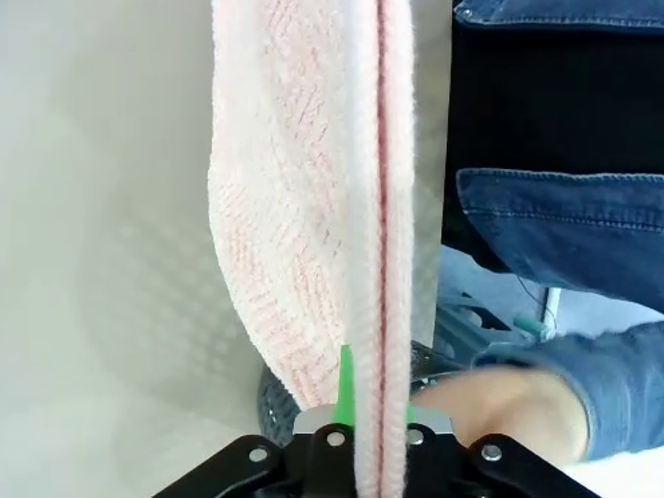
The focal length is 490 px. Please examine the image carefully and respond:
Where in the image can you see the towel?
(326, 192)

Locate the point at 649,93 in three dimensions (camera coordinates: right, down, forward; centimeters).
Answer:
(24.1, -12.0, 30.0)

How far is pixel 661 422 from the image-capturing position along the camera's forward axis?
0.969 ft

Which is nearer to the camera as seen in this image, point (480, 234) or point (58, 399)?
point (58, 399)

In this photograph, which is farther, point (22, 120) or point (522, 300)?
point (522, 300)

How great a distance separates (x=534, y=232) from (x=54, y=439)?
1.857 ft

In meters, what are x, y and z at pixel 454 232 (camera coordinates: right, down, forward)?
(0.162, -0.022, 0.629)

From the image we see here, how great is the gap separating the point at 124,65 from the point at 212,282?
0.238 meters

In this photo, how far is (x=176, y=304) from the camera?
1.589ft

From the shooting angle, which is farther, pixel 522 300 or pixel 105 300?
pixel 522 300

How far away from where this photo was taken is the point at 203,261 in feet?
1.592

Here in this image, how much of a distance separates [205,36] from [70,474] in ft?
1.678

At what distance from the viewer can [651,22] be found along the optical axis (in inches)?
11.12

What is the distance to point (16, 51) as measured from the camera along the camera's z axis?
0.370 m

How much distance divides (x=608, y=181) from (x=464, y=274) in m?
1.457

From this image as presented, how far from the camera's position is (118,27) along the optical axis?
0.402m

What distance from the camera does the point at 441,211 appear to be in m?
0.573

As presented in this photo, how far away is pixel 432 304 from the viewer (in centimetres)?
60.4
